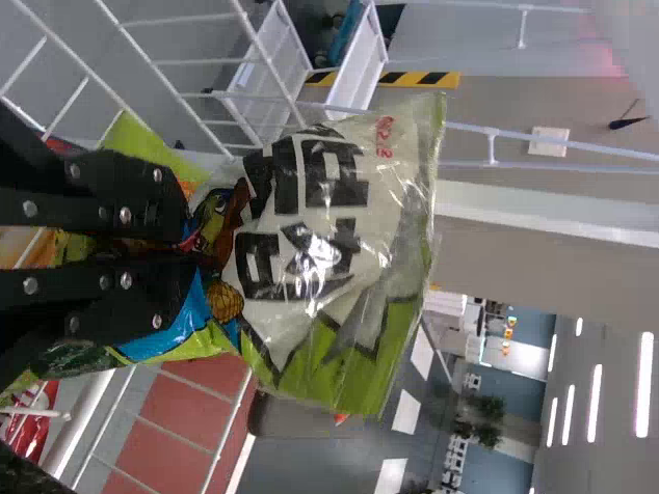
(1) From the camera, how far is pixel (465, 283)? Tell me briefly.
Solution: Approximately 1.89 metres.
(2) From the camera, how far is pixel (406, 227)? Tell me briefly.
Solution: Approximately 0.15 metres.
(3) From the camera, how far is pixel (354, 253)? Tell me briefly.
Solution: Approximately 0.14 metres.
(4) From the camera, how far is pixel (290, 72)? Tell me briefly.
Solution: Approximately 1.80 metres.
